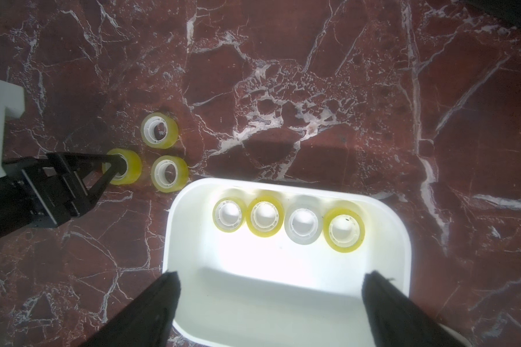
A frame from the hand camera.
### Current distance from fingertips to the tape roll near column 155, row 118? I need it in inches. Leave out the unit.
10.5

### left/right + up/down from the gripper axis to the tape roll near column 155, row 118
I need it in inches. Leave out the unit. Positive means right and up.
-6.3, 1.1

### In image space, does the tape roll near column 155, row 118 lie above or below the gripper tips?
above

